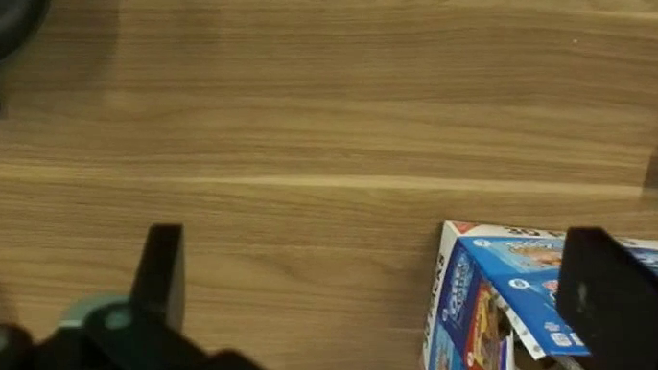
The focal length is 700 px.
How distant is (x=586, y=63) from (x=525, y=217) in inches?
6.28

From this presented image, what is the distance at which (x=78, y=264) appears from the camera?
690 millimetres

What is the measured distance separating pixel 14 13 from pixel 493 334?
49.1 centimetres

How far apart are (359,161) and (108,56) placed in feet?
0.858

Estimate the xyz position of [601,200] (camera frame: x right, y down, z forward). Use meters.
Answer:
(0.268, 0.015, 0.740)

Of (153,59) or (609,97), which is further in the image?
(609,97)

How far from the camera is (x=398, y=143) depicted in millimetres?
697

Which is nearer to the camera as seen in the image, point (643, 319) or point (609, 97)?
point (643, 319)

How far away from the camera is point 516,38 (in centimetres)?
68.2

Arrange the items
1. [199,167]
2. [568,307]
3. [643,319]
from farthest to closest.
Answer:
1. [199,167]
2. [568,307]
3. [643,319]

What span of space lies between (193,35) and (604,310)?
21.66 inches

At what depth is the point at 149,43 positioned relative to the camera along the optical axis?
639mm

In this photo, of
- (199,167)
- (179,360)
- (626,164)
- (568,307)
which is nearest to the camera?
(179,360)

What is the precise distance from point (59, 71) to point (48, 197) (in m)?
0.127

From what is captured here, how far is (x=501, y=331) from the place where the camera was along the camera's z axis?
1.871ft

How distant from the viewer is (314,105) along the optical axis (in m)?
0.676

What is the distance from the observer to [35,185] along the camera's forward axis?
0.663 meters

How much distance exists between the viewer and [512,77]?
0.693 meters

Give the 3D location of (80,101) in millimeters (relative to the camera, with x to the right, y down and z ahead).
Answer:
(-238, -80, 646)

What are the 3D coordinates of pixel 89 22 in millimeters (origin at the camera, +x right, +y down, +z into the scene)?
(-222, -151, 627)

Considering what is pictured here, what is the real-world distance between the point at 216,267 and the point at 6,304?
21.9 centimetres

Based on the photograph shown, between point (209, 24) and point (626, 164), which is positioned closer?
point (209, 24)

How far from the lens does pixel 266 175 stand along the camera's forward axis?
689 mm
